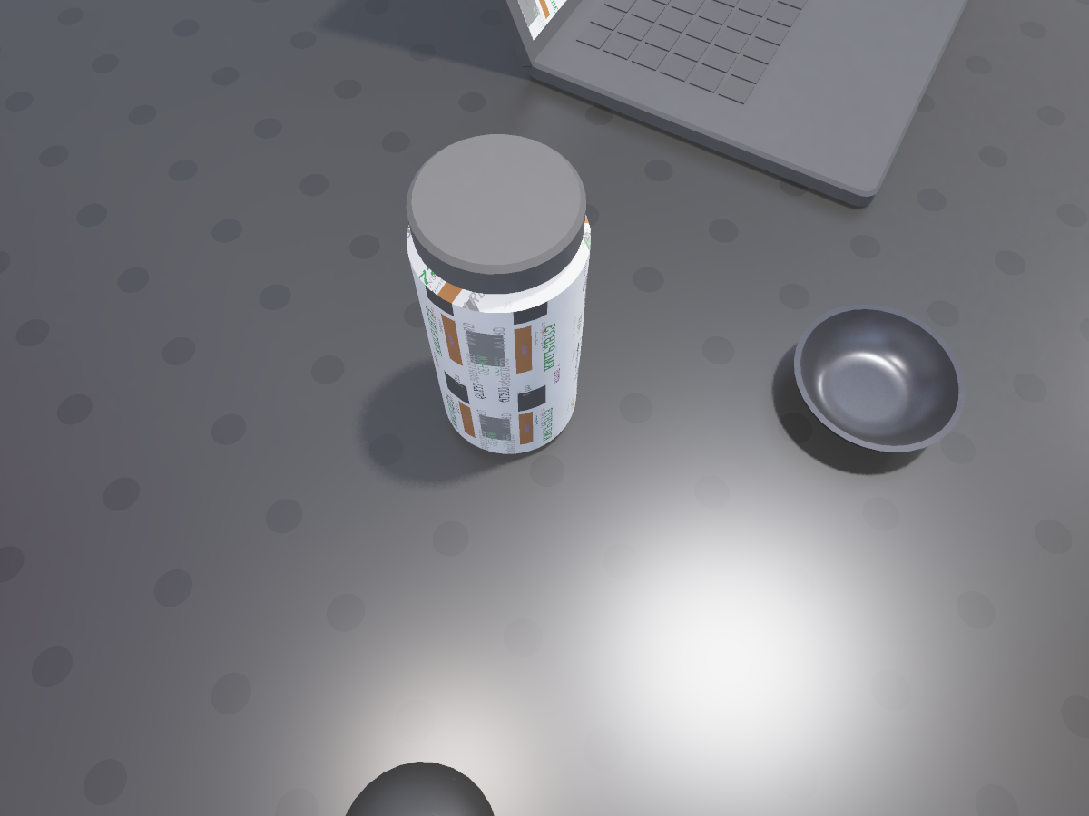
### Which is nearer to the camera, would you say: the jar at column 502, row 286 or the spot at pixel column 24, row 26?
a) the spot at pixel column 24, row 26
b) the jar at column 502, row 286
b) the jar at column 502, row 286

### Is it the case that the spot at pixel column 37, row 646 lies farther from the camera than the spot at pixel column 892, row 387?
a) No
b) Yes
a) No

### What's the camera depth reading for the spot at pixel column 574, row 326?
a) 296 mm
b) 447 mm
a) 296 mm

### In this image, which is closer: the spot at pixel column 576, row 293 or the spot at pixel column 769, row 43?
a) the spot at pixel column 576, row 293
b) the spot at pixel column 769, row 43
a) the spot at pixel column 576, row 293

